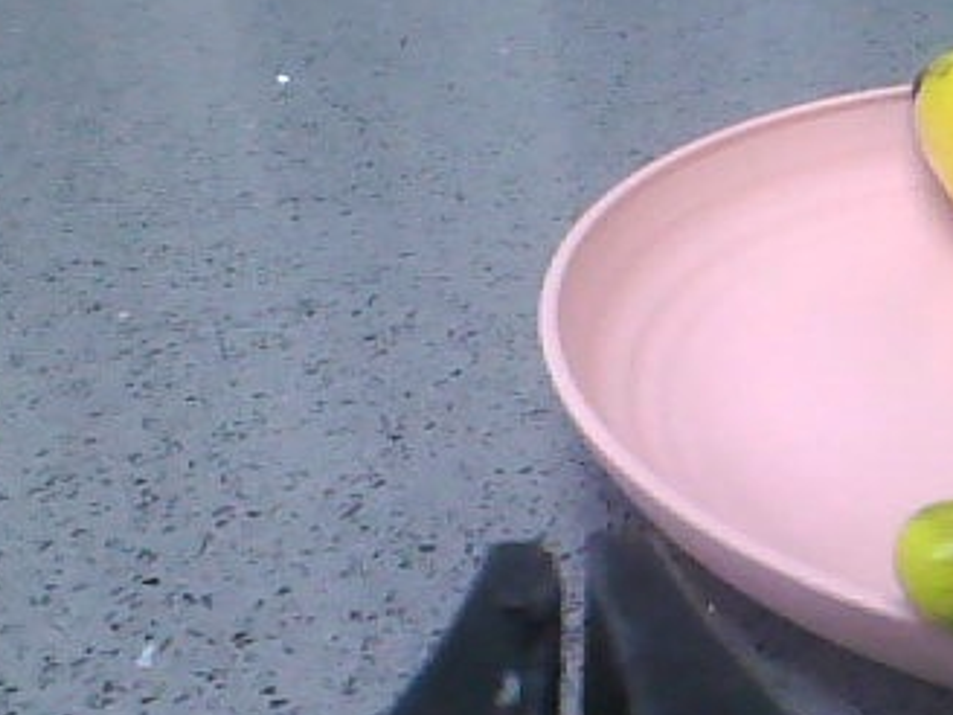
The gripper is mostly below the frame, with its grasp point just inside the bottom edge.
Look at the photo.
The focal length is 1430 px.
The side offset from the fingertips to the plate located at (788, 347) works out to 5 centimeters to the right.
The plate appears at a camera distance of 29 centimeters.
